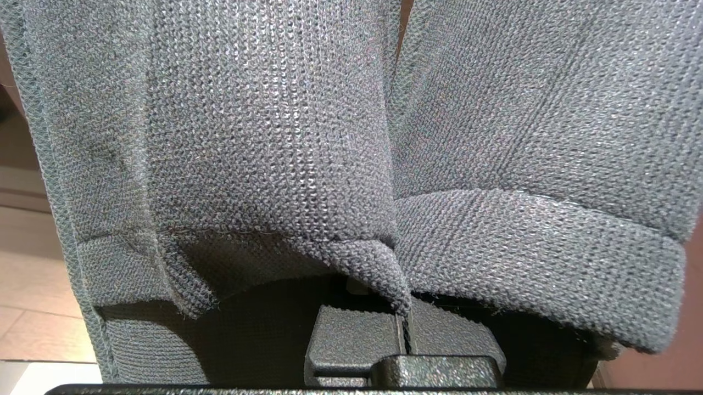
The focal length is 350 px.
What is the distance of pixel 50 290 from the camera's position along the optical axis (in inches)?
30.30

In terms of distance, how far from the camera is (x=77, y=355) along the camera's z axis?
2.229ft

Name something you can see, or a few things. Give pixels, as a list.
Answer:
- slippers (274, 136)

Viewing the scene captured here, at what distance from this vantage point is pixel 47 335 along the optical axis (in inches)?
27.63

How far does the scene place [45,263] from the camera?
0.815 m

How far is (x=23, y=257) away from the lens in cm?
82.2

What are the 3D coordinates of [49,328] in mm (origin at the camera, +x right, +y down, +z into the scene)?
(-615, 265, 711)

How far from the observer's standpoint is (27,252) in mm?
832

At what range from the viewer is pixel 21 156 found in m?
0.956

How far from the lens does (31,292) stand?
762mm
